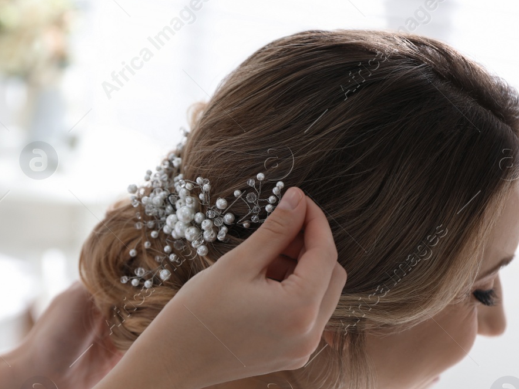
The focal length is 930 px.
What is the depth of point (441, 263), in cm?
44.8
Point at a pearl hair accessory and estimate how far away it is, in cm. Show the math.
Position in the image: (191, 214)
Edge pixels: (131, 250), (288, 173)
Span in the image = √((288 − 131)² + (250 − 173)²) = 175 px
Real span ≈ 8.5 cm
Distance from the camera = focal length × real span / span in the image = 930 × 8.5 / 175 = 45.2 cm
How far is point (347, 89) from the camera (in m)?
0.43
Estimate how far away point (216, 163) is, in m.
0.45
